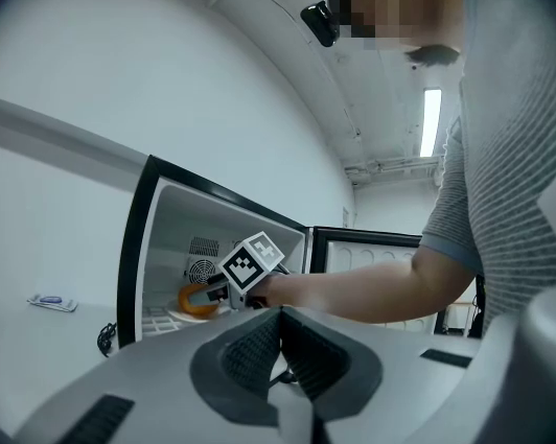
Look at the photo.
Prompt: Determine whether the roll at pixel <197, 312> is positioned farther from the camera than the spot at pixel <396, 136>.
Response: No

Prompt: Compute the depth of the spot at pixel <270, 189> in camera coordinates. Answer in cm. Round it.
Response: 123 cm

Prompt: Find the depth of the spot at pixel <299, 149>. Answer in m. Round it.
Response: 1.61 m

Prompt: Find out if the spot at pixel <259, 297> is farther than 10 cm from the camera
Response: Yes

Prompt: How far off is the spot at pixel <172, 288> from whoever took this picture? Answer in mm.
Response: 339 mm

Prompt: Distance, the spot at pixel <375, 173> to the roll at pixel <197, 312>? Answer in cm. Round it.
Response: 353 cm

